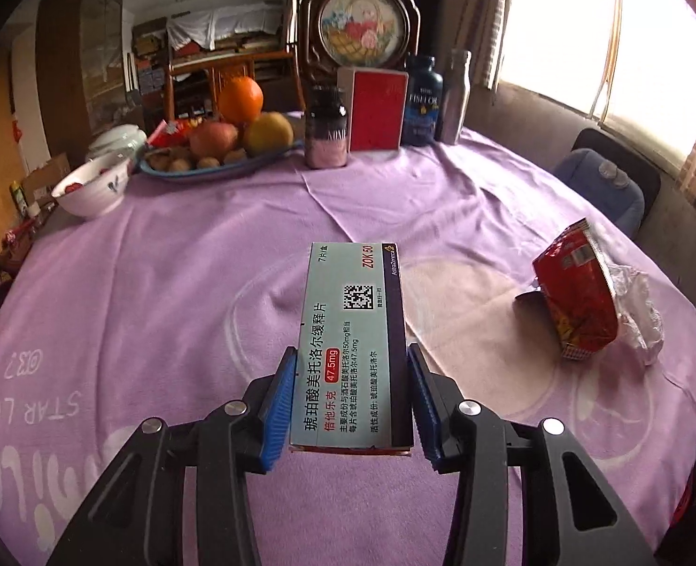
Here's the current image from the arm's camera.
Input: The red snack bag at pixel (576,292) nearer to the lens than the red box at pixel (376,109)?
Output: yes
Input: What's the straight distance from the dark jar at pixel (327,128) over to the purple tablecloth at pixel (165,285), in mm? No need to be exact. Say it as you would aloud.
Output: two hundred seventy-five millimetres
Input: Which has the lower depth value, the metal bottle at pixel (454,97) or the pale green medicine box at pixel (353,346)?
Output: the pale green medicine box
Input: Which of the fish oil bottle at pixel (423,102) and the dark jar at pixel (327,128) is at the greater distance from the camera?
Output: the fish oil bottle
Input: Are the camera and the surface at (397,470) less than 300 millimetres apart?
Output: yes
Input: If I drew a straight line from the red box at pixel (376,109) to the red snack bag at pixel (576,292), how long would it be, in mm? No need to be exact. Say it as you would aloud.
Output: three hundred eighty-four millimetres
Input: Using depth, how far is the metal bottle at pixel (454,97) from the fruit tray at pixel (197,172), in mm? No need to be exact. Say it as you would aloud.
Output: four hundred ninety-three millimetres
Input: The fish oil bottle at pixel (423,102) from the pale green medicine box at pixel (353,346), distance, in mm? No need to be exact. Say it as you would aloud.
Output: four hundred eighty millimetres
